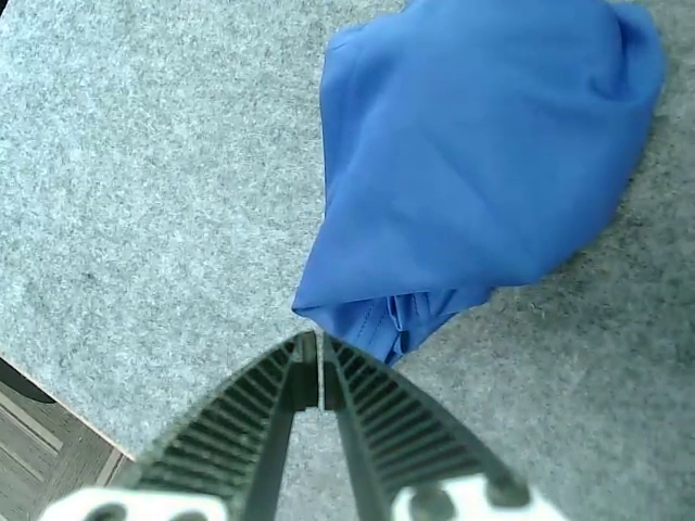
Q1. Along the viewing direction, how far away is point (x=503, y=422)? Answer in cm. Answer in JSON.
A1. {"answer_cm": 23.8}

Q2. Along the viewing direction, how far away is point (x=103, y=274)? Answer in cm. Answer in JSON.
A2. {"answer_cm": 30.3}

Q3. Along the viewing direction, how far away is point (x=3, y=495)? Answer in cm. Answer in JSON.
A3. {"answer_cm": 107.9}

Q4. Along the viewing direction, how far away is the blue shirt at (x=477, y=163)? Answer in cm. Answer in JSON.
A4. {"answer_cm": 19.2}

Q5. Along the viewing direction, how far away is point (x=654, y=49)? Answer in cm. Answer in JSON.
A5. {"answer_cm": 17.8}

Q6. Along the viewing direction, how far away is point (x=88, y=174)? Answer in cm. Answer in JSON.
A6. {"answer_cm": 31.0}

